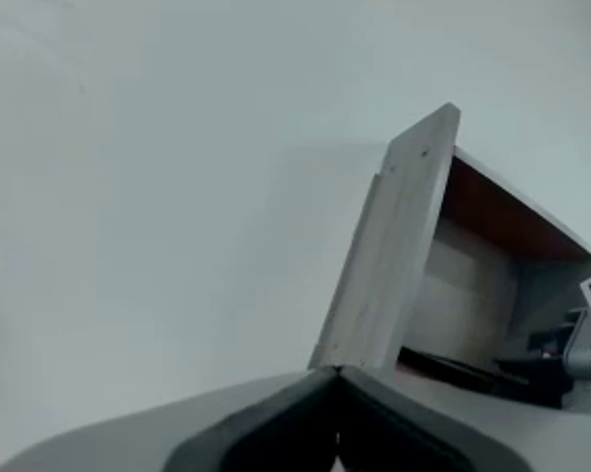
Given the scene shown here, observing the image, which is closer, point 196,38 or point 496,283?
point 196,38

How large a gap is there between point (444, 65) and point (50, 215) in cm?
61.6

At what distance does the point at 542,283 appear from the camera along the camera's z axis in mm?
413

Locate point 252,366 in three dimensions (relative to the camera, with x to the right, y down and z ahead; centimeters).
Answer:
(-5.0, 15.0, 34.9)

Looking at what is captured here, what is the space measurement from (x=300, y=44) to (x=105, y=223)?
34.3 centimetres

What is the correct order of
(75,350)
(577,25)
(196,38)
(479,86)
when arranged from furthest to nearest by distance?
(577,25) → (479,86) → (196,38) → (75,350)

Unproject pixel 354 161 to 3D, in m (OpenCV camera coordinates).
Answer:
(0.078, -0.099, 0.400)

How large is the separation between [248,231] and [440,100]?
1.212 feet

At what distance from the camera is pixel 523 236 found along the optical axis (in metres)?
0.375

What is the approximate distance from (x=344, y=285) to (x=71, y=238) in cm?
31.4

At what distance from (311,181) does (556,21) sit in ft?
3.092

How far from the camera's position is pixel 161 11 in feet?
1.163

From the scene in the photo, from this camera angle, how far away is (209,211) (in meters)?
0.353

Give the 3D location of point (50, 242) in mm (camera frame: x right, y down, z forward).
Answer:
(-272, 11, 310)

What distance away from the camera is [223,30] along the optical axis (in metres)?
0.373

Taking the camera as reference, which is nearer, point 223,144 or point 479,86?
point 223,144

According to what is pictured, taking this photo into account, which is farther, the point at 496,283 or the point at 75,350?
the point at 496,283

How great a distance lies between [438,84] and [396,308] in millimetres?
401

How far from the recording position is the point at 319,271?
37.7cm

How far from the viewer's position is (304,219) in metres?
0.378

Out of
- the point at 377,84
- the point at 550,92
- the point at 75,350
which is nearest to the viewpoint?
the point at 75,350

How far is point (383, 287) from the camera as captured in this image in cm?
28.5

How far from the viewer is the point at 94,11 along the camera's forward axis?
0.333 metres
